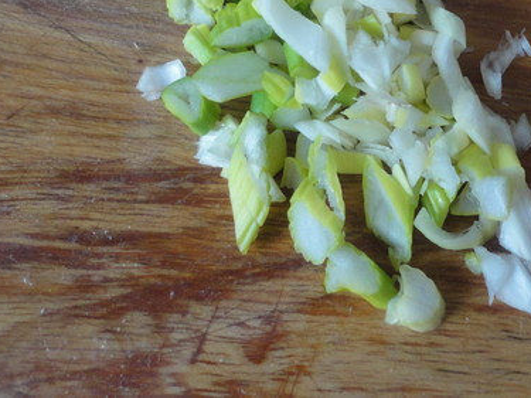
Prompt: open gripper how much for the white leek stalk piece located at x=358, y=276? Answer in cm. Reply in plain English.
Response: A grasp on the white leek stalk piece located at x=358, y=276 requires a jaw opening of about 0.9 cm.

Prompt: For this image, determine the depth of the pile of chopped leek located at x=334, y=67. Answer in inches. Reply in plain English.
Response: Measured from the camera, the pile of chopped leek located at x=334, y=67 is 12.8 in away.

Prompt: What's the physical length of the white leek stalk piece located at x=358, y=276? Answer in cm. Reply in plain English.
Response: The estimated length of the white leek stalk piece located at x=358, y=276 is 1.8 cm.

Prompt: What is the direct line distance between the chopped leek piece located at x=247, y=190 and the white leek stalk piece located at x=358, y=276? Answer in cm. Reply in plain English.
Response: Between the chopped leek piece located at x=247, y=190 and the white leek stalk piece located at x=358, y=276, the distance is 3.4 cm.

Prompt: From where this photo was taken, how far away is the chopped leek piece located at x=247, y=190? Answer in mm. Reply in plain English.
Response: The estimated depth of the chopped leek piece located at x=247, y=190 from the camera is 322 mm.

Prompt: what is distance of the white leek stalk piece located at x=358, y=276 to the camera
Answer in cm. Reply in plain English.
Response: The camera sees the white leek stalk piece located at x=358, y=276 at a depth of 31.4 cm.

